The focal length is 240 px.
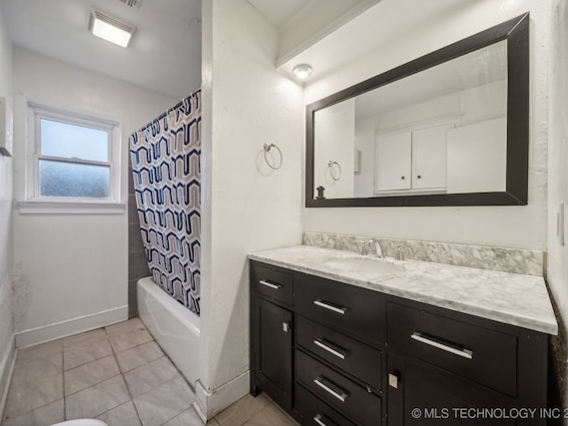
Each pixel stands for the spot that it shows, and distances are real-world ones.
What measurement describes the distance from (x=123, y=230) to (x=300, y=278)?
7.03ft

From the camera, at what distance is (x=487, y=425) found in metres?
0.70

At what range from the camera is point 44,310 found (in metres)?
1.95

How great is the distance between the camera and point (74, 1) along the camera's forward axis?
1.44m

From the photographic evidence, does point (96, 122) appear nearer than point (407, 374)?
No

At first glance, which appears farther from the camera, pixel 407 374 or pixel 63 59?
pixel 63 59

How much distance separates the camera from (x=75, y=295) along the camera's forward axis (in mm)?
2107

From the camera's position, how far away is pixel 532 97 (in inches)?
41.3

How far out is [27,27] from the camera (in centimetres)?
162

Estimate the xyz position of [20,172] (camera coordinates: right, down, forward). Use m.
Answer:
(-2.20, -0.34, 1.86)

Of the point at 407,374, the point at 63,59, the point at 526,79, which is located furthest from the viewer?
the point at 63,59

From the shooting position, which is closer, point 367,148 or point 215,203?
point 215,203

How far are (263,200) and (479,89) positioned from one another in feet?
4.11

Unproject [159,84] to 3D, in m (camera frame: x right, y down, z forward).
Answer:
(-1.31, -1.34, 2.39)

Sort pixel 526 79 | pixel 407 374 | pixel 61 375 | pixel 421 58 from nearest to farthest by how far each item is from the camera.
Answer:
pixel 407 374, pixel 526 79, pixel 421 58, pixel 61 375

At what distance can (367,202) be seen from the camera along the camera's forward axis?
1527 mm

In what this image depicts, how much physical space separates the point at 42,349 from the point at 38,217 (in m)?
1.09

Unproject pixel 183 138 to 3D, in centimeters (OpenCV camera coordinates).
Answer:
(-72, -53, 163)

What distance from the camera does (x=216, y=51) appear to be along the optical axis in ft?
4.23

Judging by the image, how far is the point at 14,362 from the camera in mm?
1667

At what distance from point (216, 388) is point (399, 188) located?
156cm

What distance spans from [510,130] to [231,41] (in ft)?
4.84

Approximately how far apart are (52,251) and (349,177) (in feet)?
8.52
